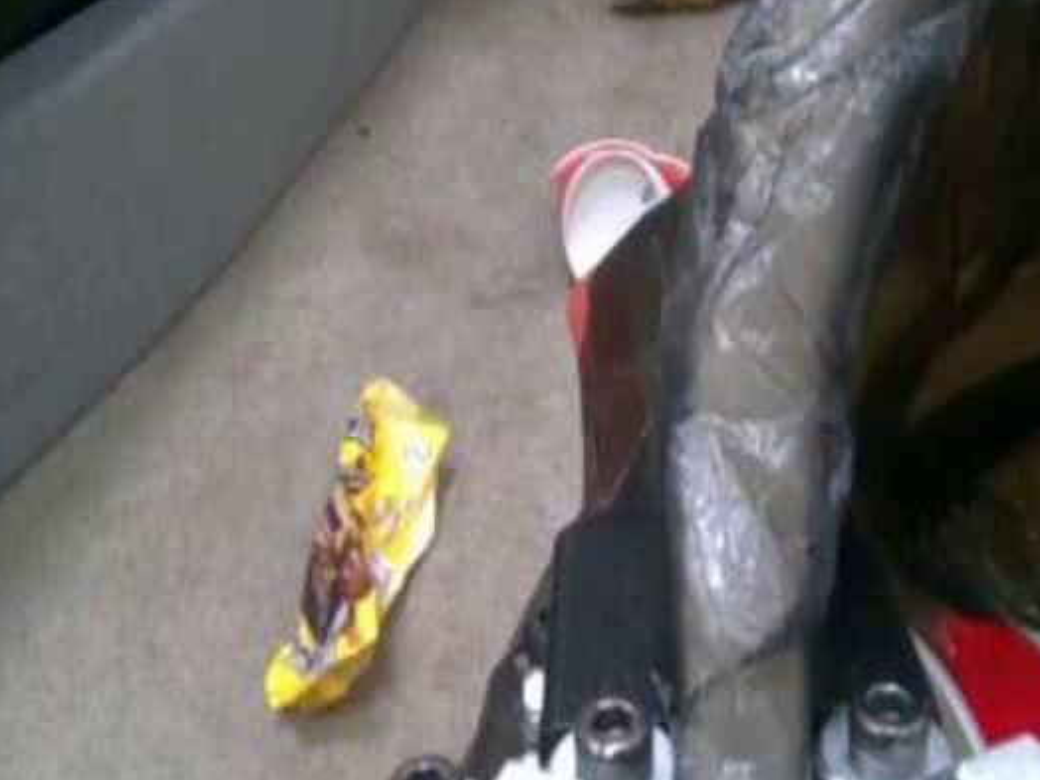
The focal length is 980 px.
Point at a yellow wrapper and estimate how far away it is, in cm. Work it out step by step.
Location: (362, 540)
Edges: (314, 539), (414, 572)
Apparent size = √((414 - 314)² + (572 - 539)²) = 105 px
Physical size ≈ 6.4 cm
Depth = focal length × physical size / apparent size = 980 × 6.4 / 105 = 59.7 cm
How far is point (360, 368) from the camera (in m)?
0.759
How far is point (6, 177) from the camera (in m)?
0.592
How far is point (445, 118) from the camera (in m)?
0.996
